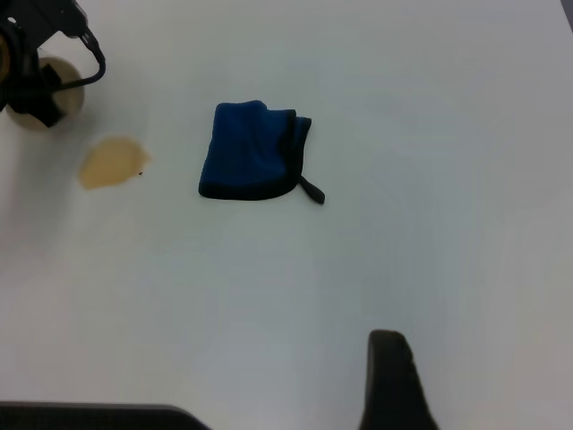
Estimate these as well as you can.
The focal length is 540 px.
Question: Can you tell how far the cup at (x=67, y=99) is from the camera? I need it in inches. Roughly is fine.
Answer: Roughly 24 in.

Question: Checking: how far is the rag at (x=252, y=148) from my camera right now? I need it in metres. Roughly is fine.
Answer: Somewhere near 0.59 m.

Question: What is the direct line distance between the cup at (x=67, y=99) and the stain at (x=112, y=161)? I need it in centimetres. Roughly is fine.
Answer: It's about 8 cm.

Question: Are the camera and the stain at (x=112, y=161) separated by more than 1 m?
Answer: No

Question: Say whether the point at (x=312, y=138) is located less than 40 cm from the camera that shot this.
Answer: No

